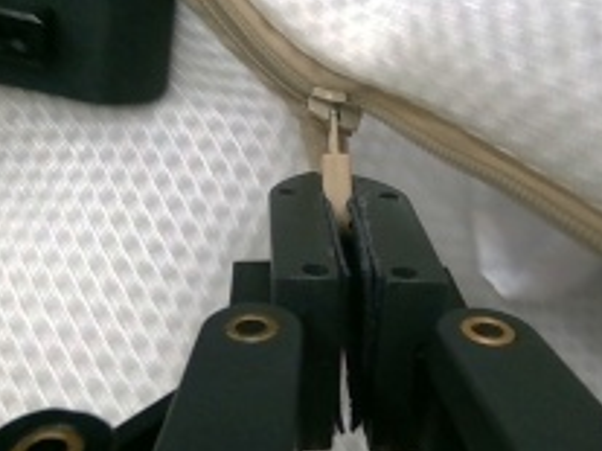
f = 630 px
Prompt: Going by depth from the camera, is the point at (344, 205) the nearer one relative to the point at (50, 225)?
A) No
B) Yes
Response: B)

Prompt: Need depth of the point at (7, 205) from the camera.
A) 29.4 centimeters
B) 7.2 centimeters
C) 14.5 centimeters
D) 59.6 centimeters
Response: C)

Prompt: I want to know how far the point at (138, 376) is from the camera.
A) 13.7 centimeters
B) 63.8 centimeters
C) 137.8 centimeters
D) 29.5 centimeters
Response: A)

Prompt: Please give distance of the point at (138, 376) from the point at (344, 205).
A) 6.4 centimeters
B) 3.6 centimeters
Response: A)

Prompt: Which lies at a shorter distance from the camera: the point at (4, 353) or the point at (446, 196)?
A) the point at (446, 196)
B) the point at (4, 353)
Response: B)

